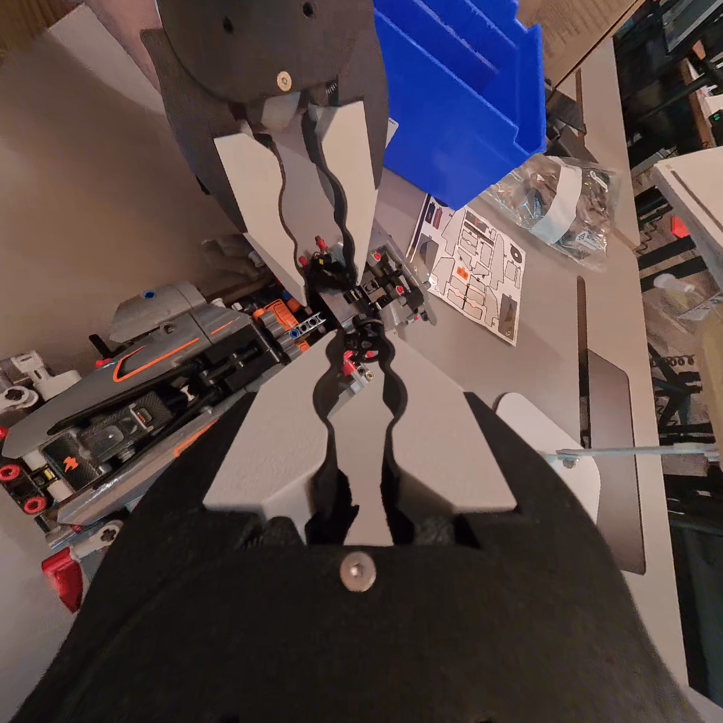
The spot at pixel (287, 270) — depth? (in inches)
7.0 in

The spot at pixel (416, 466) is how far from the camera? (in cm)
7.1 cm

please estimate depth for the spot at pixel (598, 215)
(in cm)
40.7 cm

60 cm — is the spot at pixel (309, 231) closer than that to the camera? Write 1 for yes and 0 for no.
1

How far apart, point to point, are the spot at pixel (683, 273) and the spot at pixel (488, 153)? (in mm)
2336 mm

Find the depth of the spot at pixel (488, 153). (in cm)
28.3 cm

